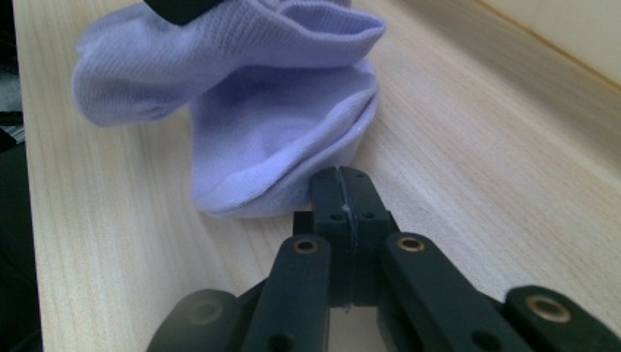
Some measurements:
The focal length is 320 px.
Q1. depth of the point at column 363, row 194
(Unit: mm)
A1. 80

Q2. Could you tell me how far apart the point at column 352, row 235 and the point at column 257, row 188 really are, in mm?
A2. 31

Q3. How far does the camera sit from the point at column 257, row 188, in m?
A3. 0.088

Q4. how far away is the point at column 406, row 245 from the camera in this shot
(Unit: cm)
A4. 6.7

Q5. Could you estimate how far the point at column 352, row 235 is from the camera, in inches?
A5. 2.8

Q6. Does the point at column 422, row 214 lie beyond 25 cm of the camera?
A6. Nope

